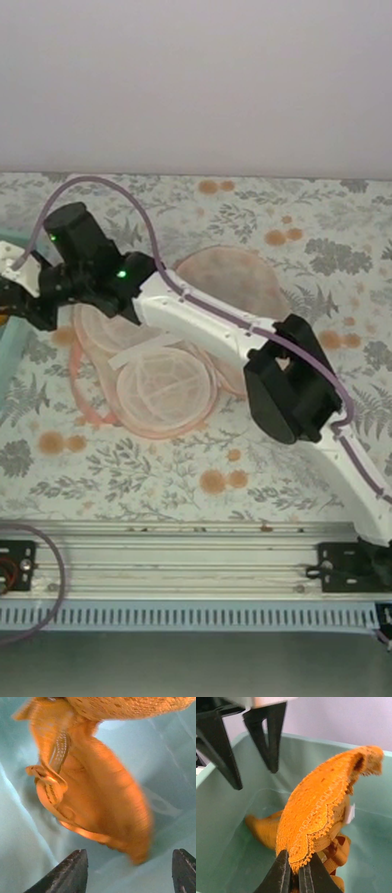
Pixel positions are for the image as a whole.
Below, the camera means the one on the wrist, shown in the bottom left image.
Camera distance of pixel (48, 797)? Roughly is fine. I'd say 7 inches.
Find out if the bra at pixel (106, 797) is farther than 3 inches from the camera
(yes/no) yes
Would pixel (174, 823) be more than 4.2 inches from the camera in this shot? (yes/no) yes
I'm trying to figure out if pixel (9, 754) or pixel (91, 747) is closer to the camera. Which? That's pixel (91, 747).
Range to pixel (165, 880)? Roughly is fine. The depth is 5 inches.
